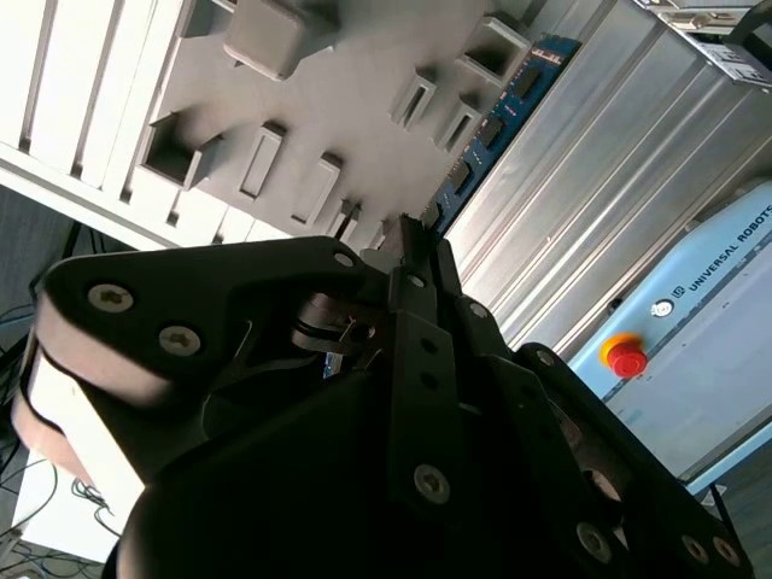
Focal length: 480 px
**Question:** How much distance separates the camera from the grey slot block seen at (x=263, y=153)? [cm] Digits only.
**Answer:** 34.9

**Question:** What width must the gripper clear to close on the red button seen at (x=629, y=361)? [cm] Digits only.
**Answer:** 2.7

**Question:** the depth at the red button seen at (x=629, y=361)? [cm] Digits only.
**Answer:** 38.7

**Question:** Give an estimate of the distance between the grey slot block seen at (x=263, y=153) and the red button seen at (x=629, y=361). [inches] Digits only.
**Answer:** 13.0

